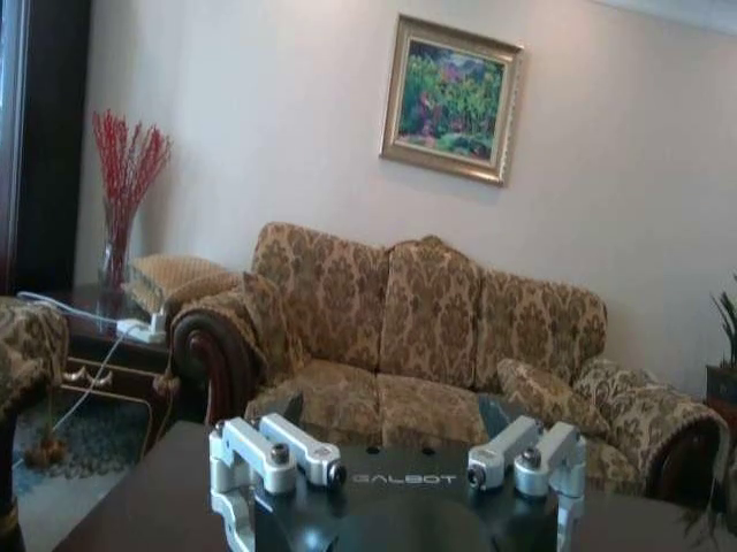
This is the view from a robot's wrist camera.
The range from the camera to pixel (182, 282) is 1.79 m.
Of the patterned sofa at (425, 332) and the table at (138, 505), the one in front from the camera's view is the table.
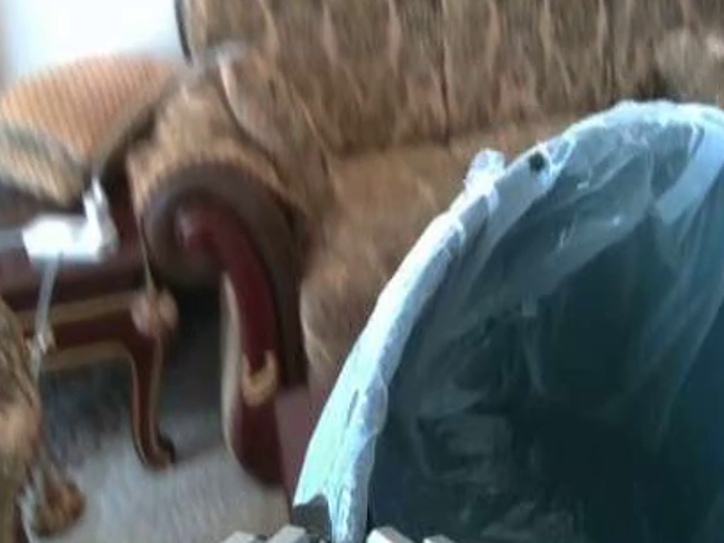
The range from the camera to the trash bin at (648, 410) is 0.27 m.
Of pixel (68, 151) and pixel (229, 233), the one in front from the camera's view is pixel (229, 233).
